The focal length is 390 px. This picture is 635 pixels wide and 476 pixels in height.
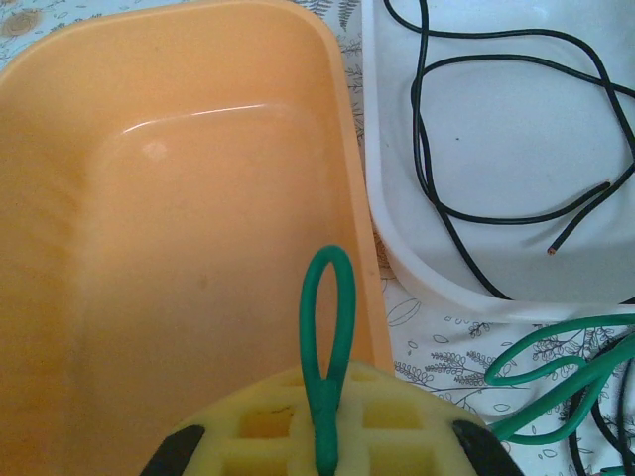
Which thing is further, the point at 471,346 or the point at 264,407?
the point at 471,346

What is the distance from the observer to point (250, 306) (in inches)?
7.43

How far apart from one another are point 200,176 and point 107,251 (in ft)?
0.212

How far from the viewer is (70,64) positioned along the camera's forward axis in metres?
0.193

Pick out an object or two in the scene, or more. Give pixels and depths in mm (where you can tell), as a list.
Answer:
- orange bin [150,249]: 206 mm
- green cable [329,298]

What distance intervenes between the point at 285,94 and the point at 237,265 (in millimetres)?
103

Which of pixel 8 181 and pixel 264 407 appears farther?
pixel 8 181

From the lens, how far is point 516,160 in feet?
0.679

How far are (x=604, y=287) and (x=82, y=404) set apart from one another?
0.248 meters

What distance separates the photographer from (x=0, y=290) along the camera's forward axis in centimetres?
16.3

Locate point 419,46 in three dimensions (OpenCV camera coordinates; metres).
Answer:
(0.062, -0.122, 0.244)

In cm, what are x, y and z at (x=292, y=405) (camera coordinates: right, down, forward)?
(-0.5, 3.1, 7.1)

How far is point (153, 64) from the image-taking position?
0.676ft

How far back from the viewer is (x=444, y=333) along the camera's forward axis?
0.178 metres

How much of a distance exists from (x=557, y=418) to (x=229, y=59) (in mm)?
232

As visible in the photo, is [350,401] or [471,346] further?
[471,346]

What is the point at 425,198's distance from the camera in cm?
20.3

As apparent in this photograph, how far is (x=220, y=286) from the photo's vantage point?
0.637 feet
